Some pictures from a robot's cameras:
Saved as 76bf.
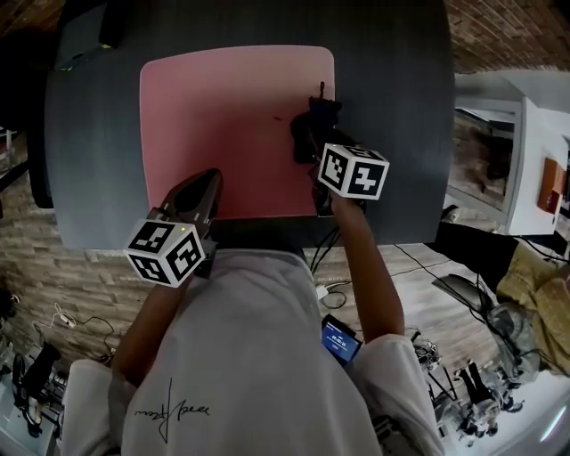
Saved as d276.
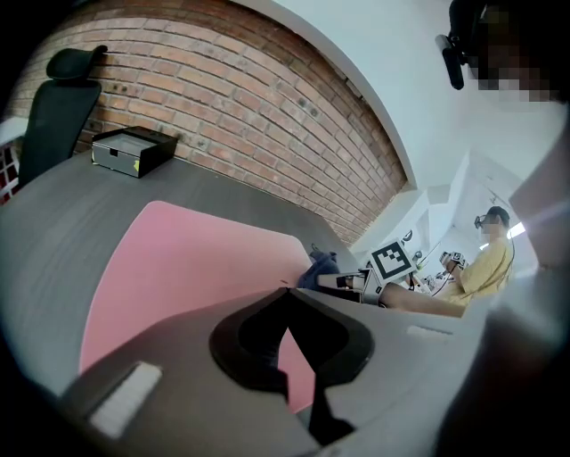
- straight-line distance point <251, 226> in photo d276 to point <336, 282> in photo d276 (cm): 25.9
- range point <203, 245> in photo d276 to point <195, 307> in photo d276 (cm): 11.8
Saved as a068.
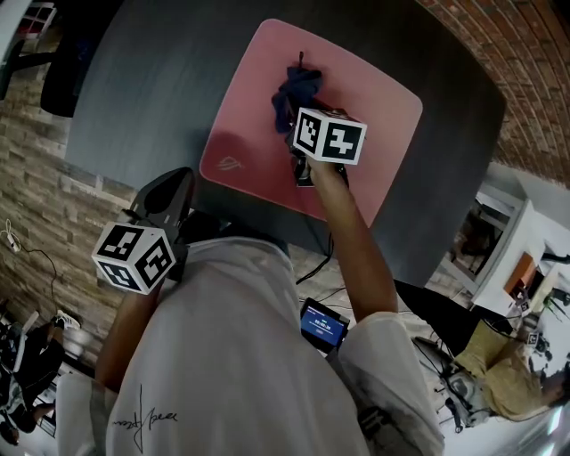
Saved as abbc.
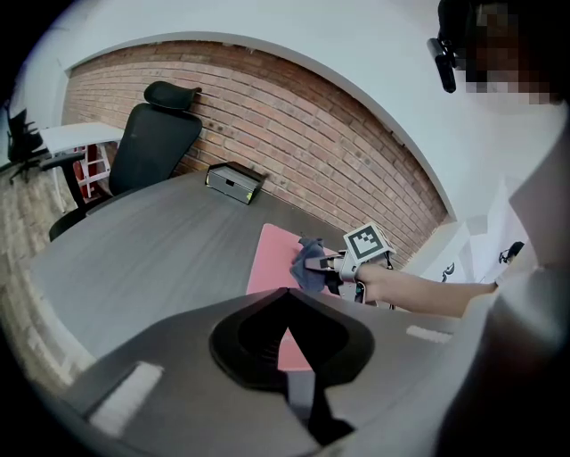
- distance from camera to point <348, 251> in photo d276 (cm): 64.8
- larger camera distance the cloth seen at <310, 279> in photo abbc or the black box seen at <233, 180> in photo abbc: black box
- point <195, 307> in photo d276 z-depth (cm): 14.9
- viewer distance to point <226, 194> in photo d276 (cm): 43.5
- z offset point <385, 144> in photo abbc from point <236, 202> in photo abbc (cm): 11.1
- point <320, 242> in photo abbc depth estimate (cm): 34.6
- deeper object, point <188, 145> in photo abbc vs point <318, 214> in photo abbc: point <318, 214> in photo abbc
